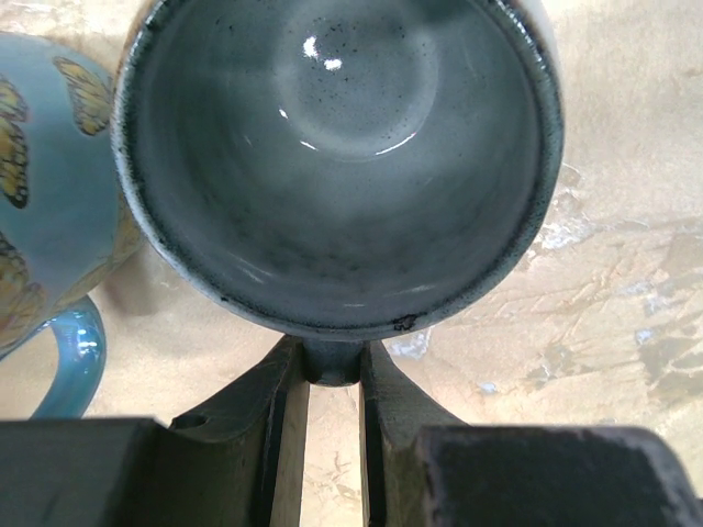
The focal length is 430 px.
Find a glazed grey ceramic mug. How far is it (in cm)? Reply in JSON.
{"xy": [341, 165], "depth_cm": 11.7}
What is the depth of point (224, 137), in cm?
10.0
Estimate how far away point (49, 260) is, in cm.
9.7
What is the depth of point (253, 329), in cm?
19.4
